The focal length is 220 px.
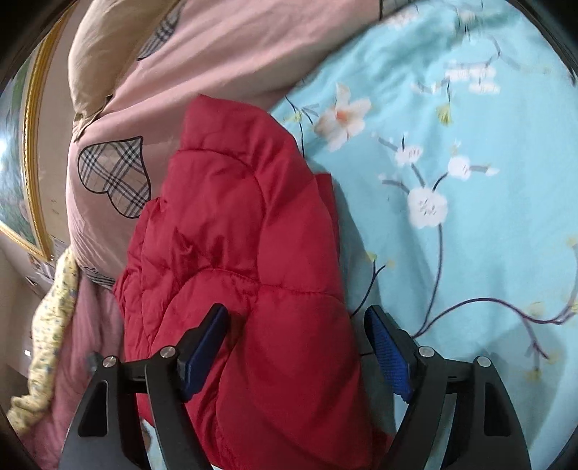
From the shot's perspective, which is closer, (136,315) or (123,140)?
(136,315)

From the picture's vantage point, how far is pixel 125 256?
0.44 m

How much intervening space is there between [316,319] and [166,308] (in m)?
0.12

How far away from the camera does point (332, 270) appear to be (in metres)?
0.10

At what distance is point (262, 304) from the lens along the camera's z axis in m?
0.10

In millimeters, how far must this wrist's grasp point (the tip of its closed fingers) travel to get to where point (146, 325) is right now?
130

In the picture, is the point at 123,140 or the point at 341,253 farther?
the point at 123,140

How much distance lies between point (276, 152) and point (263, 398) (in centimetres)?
12.5

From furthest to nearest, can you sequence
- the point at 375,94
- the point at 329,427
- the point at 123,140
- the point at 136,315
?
the point at 123,140 → the point at 136,315 → the point at 375,94 → the point at 329,427

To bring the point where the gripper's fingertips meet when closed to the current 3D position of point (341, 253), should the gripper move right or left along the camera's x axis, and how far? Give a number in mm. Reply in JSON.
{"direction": "right", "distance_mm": 29}

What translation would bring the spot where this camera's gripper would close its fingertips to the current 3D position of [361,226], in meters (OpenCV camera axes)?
(0.041, -0.048, 0.003)

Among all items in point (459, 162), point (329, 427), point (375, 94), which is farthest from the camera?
point (375, 94)

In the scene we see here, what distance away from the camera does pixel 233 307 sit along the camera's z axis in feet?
0.36

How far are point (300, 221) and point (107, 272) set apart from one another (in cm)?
68.7

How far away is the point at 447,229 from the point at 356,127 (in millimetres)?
116

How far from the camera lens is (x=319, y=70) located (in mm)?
194

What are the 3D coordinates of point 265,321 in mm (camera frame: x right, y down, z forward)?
(-13, 35, 98)

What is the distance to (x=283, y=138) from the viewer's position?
122 mm

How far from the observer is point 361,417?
76 millimetres

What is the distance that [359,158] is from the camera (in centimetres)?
14.8

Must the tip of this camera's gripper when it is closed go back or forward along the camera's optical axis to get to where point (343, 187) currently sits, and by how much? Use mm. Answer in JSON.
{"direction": "forward", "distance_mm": 23}

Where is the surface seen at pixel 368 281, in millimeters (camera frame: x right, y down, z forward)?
(42, 20, 118)

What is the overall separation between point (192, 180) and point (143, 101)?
22.7 cm

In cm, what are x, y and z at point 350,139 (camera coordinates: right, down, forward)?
(4.7, -8.5, 16.0)

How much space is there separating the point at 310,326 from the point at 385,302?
0.04 m

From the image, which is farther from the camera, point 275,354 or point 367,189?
point 367,189

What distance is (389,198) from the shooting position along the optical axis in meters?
0.12
